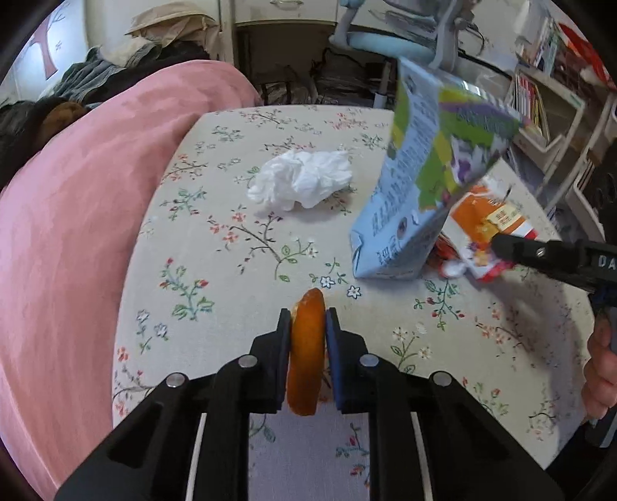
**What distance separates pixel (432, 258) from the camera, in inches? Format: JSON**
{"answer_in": 6.4}

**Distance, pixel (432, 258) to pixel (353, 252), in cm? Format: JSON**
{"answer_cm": 6.4}

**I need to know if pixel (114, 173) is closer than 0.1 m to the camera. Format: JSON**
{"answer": false}

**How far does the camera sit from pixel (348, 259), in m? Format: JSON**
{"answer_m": 0.161}

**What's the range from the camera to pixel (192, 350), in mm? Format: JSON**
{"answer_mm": 119}

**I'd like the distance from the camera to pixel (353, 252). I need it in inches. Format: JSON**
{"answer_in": 6.2}

